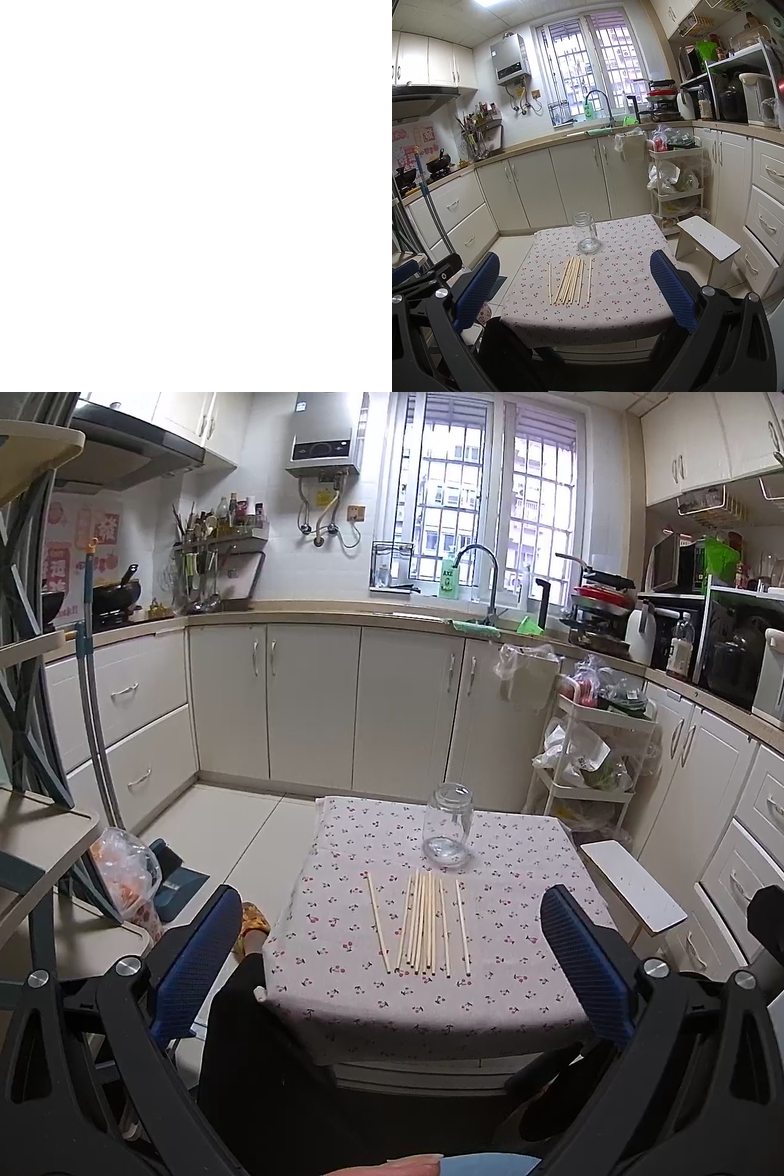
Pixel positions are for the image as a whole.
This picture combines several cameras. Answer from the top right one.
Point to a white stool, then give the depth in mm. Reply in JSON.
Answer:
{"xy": [708, 240], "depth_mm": 762}

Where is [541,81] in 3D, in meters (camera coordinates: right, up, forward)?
(-0.463, 1.211, 1.639)

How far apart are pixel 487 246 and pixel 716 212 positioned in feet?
6.250

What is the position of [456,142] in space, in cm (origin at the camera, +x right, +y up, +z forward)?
(-156.7, 67.2, 177.0)

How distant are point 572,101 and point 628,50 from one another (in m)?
0.886

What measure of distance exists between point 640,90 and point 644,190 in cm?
111.2

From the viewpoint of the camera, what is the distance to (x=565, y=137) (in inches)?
51.87

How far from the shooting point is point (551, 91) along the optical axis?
173.2 centimetres

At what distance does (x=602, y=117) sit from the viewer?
177.2cm

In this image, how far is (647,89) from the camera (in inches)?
65.60

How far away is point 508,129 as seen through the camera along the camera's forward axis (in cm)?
184.5

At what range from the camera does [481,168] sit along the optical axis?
147.1 cm

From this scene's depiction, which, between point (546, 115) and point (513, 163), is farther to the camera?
point (546, 115)

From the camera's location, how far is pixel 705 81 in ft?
3.223

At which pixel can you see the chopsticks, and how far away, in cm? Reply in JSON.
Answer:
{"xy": [572, 279], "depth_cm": 52.4}

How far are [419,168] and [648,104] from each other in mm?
2033

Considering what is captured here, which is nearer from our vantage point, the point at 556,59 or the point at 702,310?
the point at 702,310

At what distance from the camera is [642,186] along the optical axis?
4.538 feet

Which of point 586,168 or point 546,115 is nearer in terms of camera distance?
point 586,168
